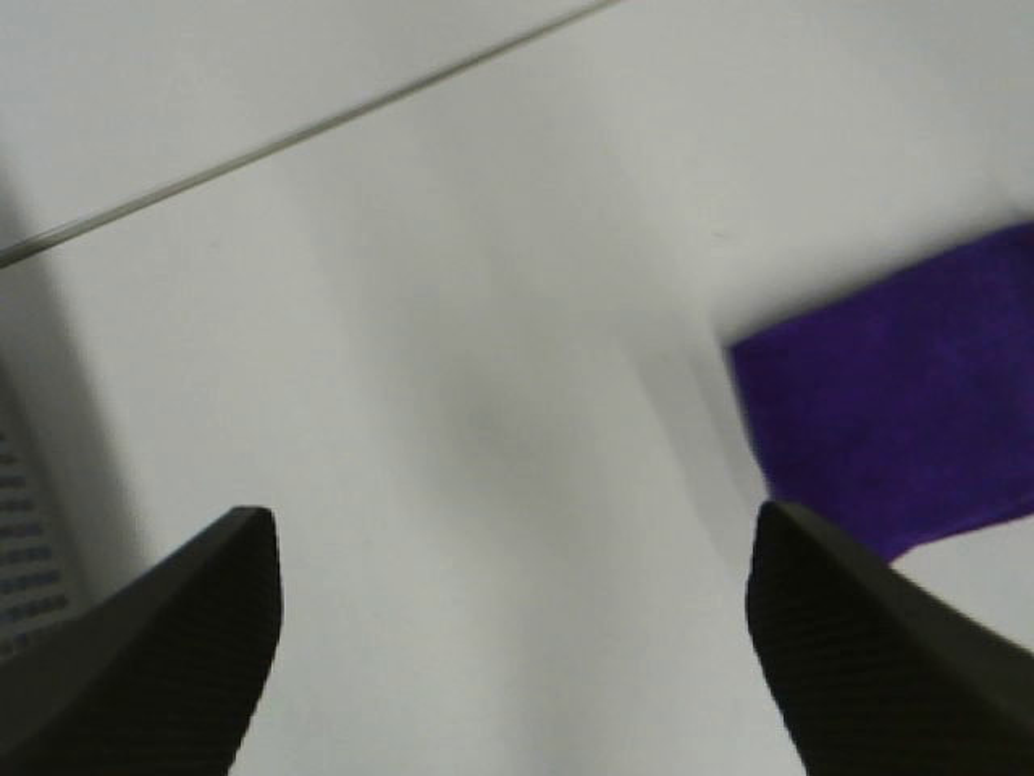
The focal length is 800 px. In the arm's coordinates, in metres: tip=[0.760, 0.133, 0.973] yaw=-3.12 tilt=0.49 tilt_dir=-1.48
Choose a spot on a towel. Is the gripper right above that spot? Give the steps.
Towel: at (897, 427)
Spot straight below the gripper: (521, 488)
Gap right in the picture ≈ 0.169 m
Gap up in the picture ≈ 0.030 m
Picture right, in the arm's axes = (cos(yaw), sin(yaw)) = (cos(-3.12), sin(-3.12)) = (-1.000, -0.022)
Picture up, in the arm's axes = (-sin(yaw), cos(yaw)) = (0.022, -1.000)
Move = gap right × picture right + gap up × picture up = 0.169 × (-1.000, -0.022) + 0.030 × (0.022, -1.000) = (-0.168, -0.034) m
New position = tip + move = (0.760, 0.133) + (-0.168, -0.034) = (0.592, 0.099) m
Length of the move = √((-0.168)² + (-0.034)²) = 0.171 m
Lined up (within 0.02 m)? 0.171 ≥ 0.02, so no
